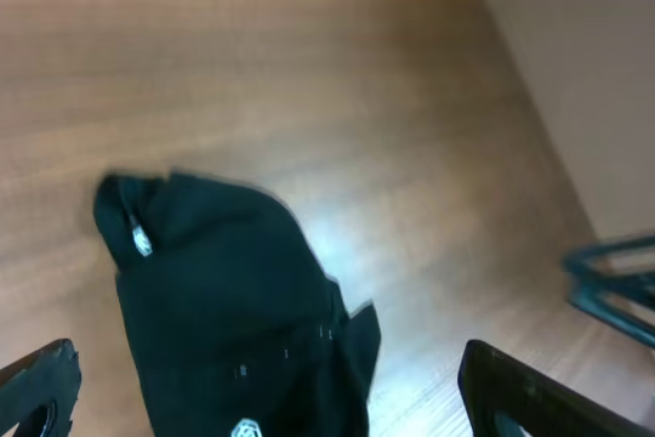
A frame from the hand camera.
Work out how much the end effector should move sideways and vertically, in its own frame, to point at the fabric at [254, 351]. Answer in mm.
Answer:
13 millimeters to the left; 138 millimeters down
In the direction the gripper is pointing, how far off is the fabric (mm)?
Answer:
~142 millimeters
